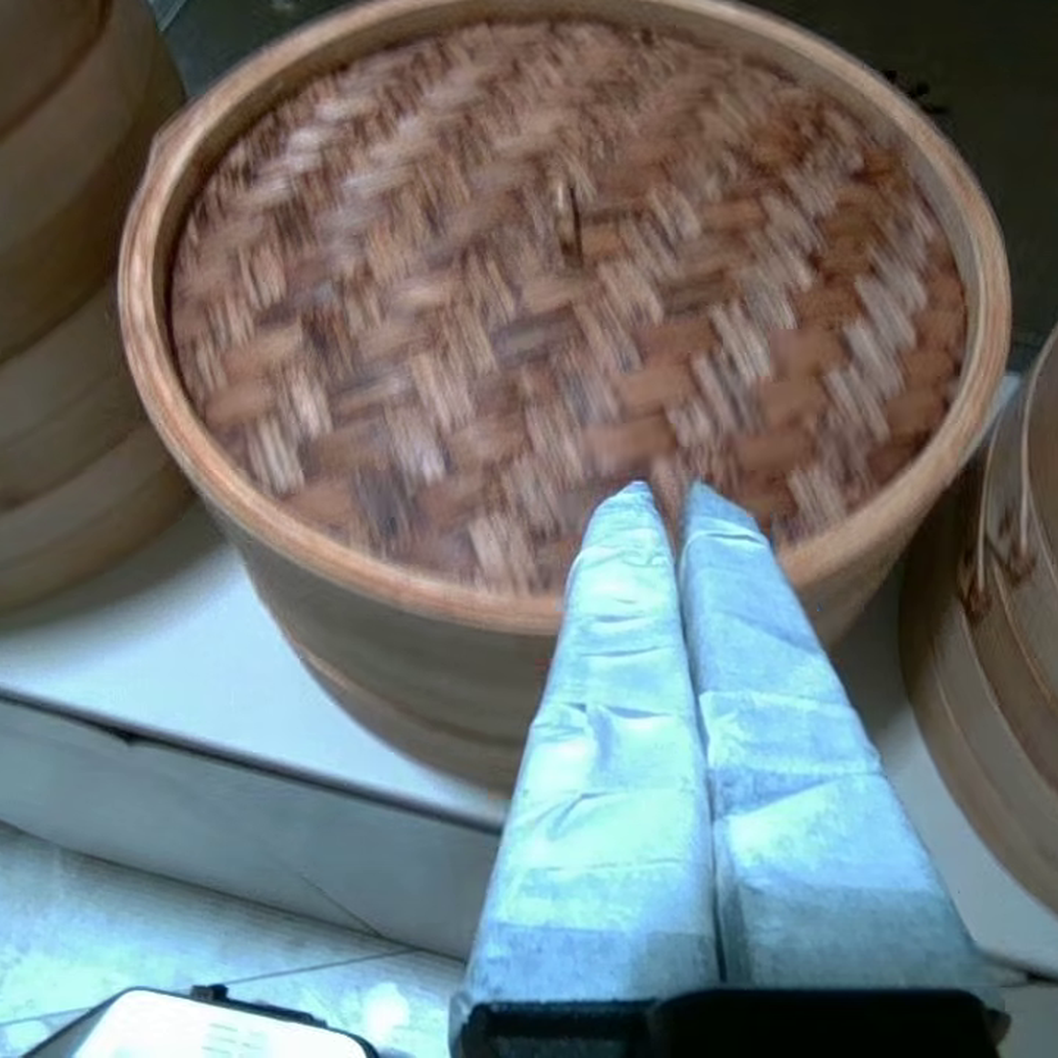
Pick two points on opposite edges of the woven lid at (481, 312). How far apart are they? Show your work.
Real size ≈ 24.4 cm
Opposite edges: (183, 373), (938, 221)
Size in pixels = √((938 − 183)² + (373 − 221)²) = 770 px
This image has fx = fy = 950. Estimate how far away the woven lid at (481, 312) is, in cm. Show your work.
Distance from the camera = focal length × real size / size in pixels = 950 × 24.4 / 770 = 30.1 cm
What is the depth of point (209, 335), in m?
0.28
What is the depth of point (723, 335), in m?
0.28
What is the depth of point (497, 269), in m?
0.28
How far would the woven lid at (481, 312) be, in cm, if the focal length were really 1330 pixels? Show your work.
Distance from the camera = focal length × real size / size in pixels = 1330 × 24.4 / 770 = 42.1 cm
